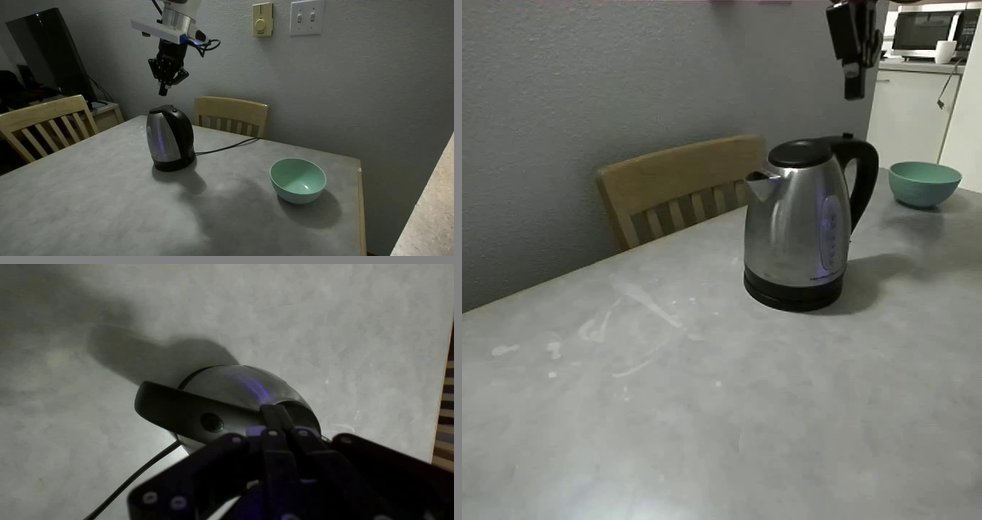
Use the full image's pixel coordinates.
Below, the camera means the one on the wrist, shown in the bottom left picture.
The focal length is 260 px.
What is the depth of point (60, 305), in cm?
36.4
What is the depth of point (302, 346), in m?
0.504
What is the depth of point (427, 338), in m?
0.616
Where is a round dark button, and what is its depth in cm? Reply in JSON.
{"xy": [212, 423], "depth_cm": 21.2}
